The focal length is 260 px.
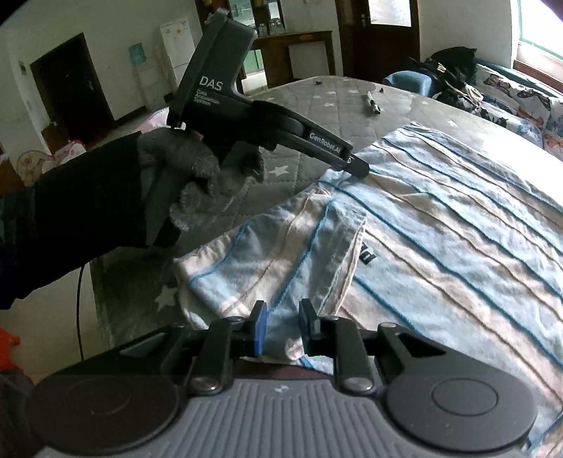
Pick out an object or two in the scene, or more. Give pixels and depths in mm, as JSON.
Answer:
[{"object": "sleeve", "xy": [281, 246], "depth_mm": 213}, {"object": "garment", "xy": [440, 218], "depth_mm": 222}]

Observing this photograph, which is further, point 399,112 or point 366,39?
point 366,39

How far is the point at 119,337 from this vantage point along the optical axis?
0.186 metres

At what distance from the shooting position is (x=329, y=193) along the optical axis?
0.264 metres

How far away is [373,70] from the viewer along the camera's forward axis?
1.957m

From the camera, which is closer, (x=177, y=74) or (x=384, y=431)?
(x=384, y=431)

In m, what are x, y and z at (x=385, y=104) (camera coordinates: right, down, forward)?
(0.208, -0.285, 0.444)

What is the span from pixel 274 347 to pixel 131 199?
15.7cm

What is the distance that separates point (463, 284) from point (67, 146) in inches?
133.43

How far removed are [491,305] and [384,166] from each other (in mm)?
204

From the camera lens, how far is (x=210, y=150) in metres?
0.185

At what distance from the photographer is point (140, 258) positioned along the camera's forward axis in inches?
9.80

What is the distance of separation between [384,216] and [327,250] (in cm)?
7.7

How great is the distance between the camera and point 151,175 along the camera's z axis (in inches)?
7.31

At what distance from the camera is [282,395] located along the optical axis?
54mm

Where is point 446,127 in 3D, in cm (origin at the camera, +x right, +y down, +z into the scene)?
(28.6, -20.7, 35.8)

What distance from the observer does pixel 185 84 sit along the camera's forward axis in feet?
0.527

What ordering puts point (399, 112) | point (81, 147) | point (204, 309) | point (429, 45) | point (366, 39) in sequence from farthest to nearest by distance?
1. point (81, 147)
2. point (366, 39)
3. point (429, 45)
4. point (399, 112)
5. point (204, 309)
